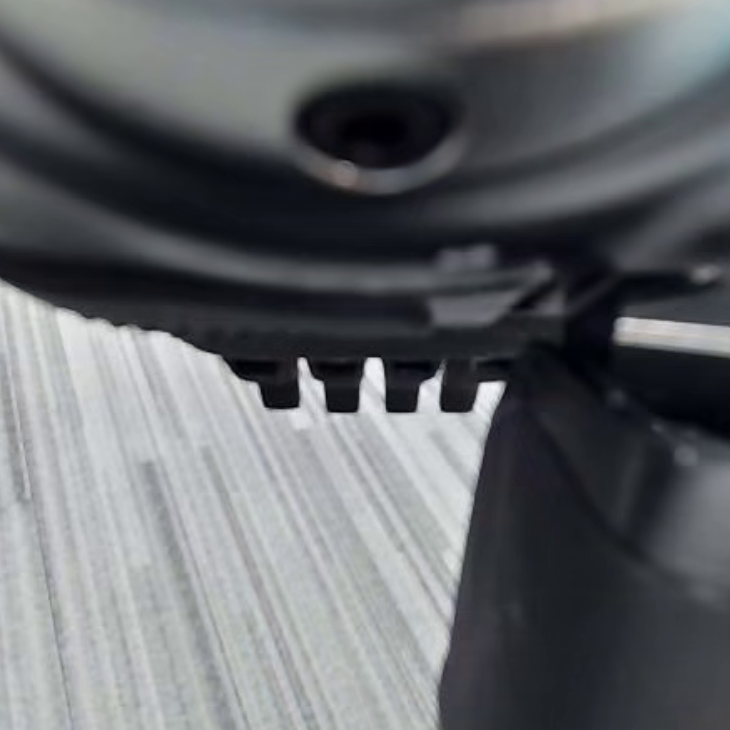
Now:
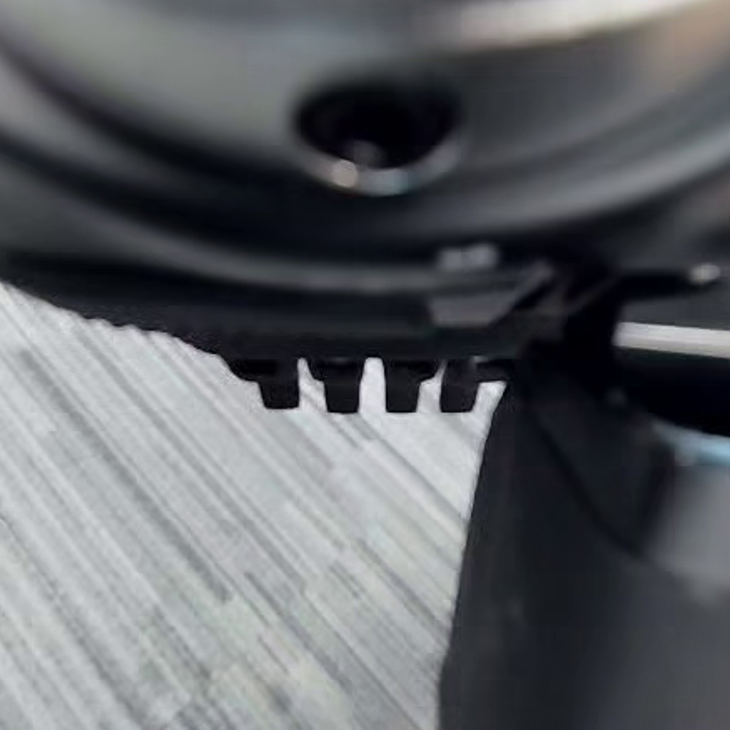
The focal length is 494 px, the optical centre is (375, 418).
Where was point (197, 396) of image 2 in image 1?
[305, 557]
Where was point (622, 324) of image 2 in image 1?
moved
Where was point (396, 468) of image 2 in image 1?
hidden
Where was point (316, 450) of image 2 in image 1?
[423, 662]
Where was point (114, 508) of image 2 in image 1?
[180, 686]
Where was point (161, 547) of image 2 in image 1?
out of view
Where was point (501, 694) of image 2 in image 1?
on the gripper
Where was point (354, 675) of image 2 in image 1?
out of view
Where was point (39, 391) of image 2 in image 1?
[149, 514]
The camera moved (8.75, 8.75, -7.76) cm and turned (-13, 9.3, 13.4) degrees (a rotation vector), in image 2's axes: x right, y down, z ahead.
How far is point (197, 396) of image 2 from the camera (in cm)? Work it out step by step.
Same point in image 1: (305, 557)
Lens distortion: small
With the camera's turn undone = (305, 557) rotated by (13, -9.3, -13.4) degrees = (247, 466)
Shift in y = 466 − 396 = 70 px
Pixels from centre = 466 − 418 = 48 px
Depth = (focal length × move down − pixels from centre × move ahead) / shift = (494 × 8.75 − 48 × (-7.76)) / 70 = (4322.5 − (-372.48)) / 70 = 4694.98 / 70 = 67.1 cm
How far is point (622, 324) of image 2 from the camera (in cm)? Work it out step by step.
Same point in image 1: it moved, so can't triangulate
Estimated depth ≈ 4.6 cm
